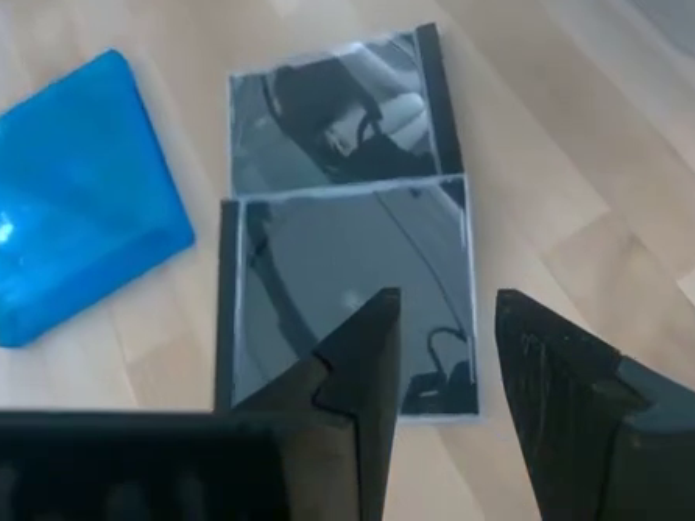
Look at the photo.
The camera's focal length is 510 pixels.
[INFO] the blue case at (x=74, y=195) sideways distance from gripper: left 22.2 centimeters
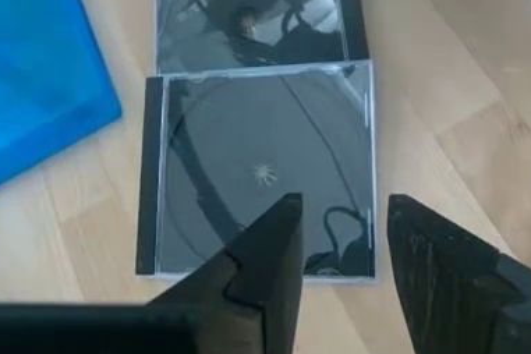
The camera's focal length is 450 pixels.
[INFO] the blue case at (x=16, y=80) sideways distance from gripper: left 21.3 centimeters
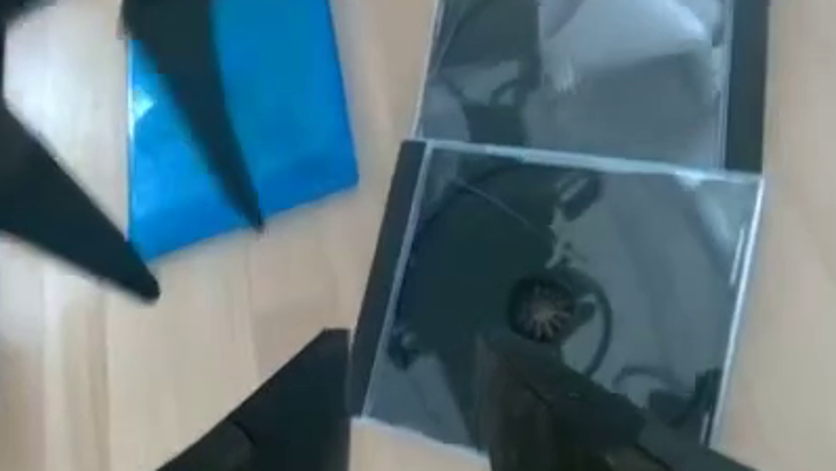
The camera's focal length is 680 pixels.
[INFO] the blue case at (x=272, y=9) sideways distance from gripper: left 5.8 centimeters
